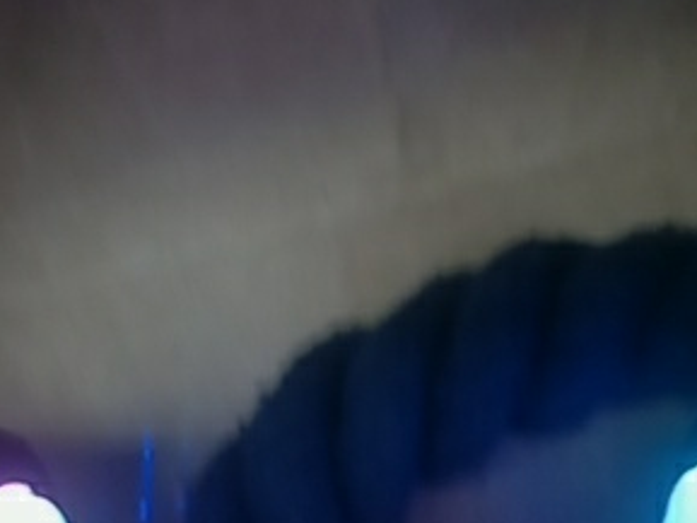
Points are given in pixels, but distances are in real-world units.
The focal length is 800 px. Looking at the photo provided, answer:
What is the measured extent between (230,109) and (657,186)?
4.4 cm

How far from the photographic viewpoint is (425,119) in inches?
3.15

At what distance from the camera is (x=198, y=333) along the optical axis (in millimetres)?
83

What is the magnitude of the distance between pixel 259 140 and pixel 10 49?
2.7 cm

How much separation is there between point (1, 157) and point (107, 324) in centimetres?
2.1

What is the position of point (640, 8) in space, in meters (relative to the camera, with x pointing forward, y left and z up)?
(0.078, -0.029, 0.025)

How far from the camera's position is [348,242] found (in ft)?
0.267

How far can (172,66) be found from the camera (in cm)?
7.9

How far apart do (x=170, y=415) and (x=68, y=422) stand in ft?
0.036

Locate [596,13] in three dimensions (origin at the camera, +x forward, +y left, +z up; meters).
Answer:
(0.078, -0.025, 0.025)

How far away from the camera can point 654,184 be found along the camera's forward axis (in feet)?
0.265

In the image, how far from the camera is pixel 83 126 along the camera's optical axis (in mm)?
80

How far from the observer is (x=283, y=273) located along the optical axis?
0.082 m

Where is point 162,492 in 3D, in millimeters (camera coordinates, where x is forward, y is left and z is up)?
(83, 19, -24)

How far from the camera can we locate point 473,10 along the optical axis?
7.8cm

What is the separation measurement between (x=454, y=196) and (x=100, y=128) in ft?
0.121

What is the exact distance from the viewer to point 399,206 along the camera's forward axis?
8.1 cm
